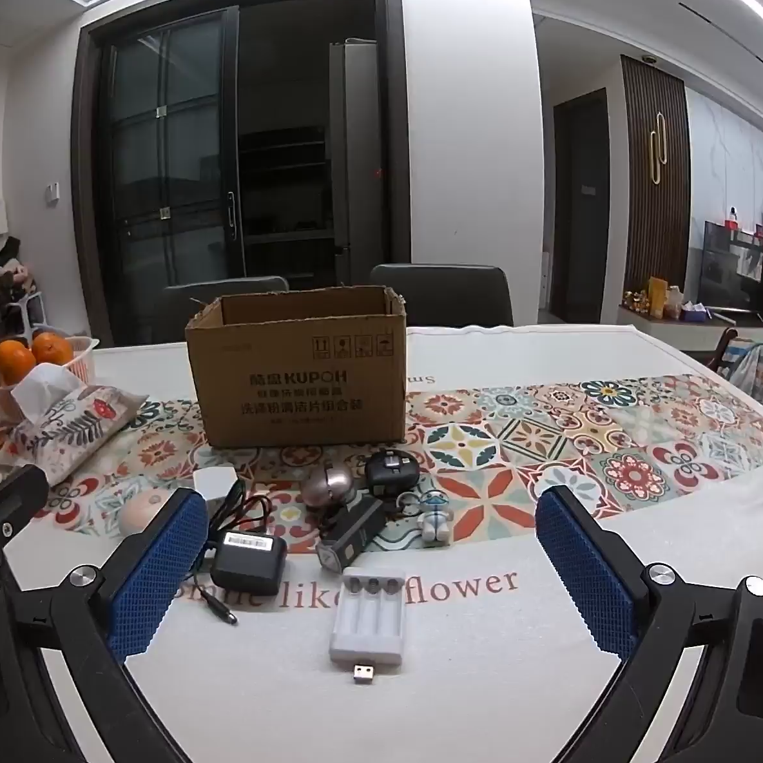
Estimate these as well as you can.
I need the width of the open cardboard box. No need to be exact. Don't use digits.
two hundred twenty-three millimetres
Which one is less deep in the scene, the worktop or the white battery charger?
the worktop
what depth is the open cardboard box at
No need to be exact. Don't use digits.
three hundred ninety-eight millimetres
